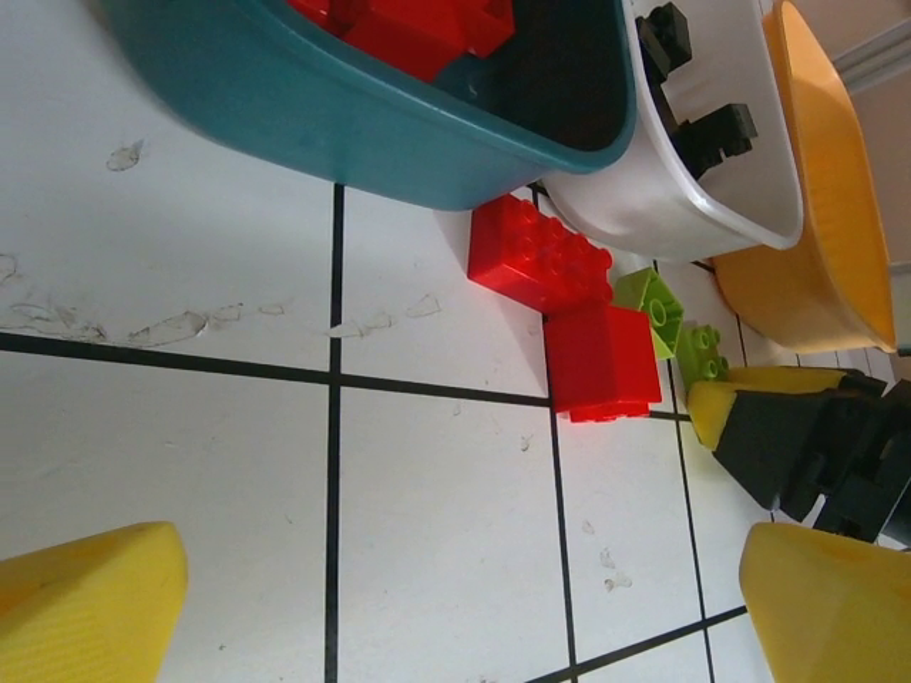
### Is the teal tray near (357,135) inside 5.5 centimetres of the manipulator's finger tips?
No

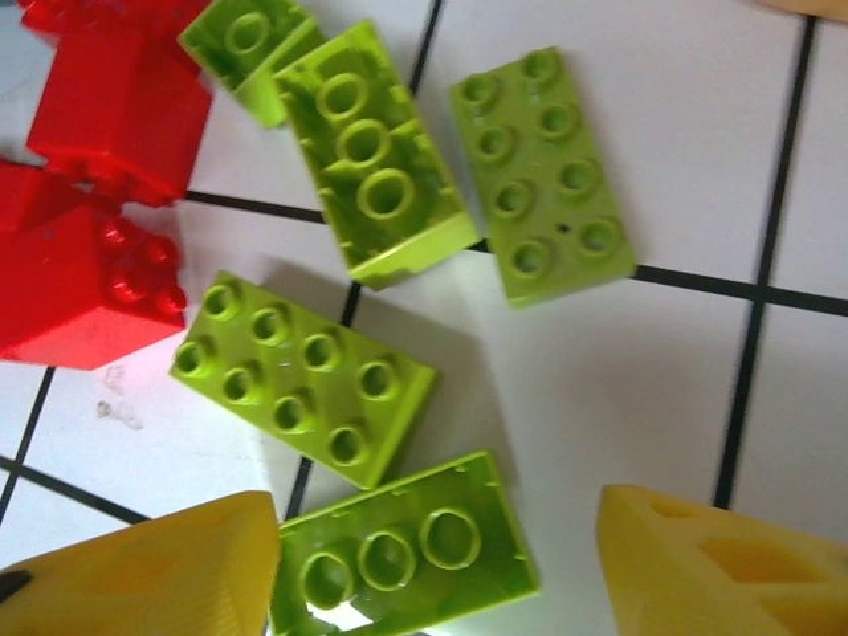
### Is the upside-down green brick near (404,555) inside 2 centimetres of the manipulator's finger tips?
No

